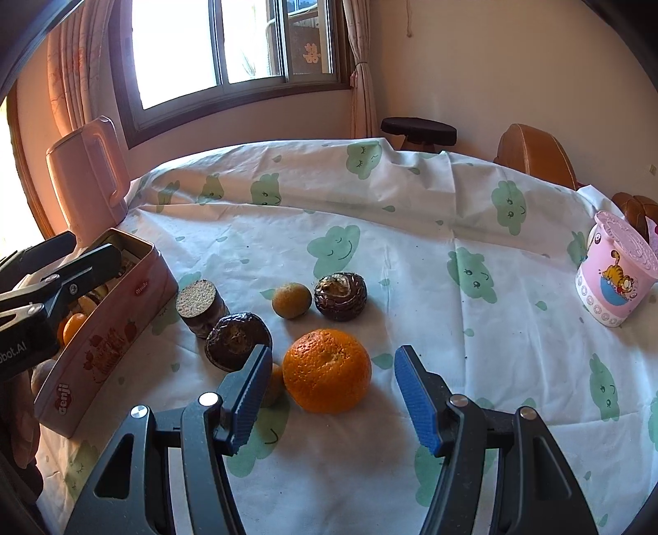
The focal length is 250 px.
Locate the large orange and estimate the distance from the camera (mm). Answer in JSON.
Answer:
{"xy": [328, 371], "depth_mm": 112}

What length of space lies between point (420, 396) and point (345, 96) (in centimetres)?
228.9

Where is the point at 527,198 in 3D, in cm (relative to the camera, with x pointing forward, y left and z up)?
(20.9, -21.9, 9.5)

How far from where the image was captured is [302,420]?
0.124 m

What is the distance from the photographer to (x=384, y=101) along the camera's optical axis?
1.887 m

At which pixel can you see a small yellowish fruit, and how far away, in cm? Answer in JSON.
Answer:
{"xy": [276, 385], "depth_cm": 12.4}

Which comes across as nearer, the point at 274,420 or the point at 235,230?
the point at 274,420

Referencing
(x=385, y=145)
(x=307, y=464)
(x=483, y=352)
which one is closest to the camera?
(x=307, y=464)

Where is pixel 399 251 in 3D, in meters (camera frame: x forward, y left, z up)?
(0.212, -0.059, 0.028)

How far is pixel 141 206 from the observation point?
33.2 cm

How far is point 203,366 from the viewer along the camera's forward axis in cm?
14.8

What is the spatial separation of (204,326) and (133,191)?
17.06 inches

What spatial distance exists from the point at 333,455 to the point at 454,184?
0.872ft

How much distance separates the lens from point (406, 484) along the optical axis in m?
0.093

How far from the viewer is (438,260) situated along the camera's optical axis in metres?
0.206

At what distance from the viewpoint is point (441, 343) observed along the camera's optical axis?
0.149m

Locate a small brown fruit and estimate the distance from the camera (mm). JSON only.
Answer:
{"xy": [291, 301], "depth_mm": 165}

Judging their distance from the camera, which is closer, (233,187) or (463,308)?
(463,308)

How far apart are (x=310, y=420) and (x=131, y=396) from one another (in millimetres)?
135

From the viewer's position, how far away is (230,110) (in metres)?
1.050
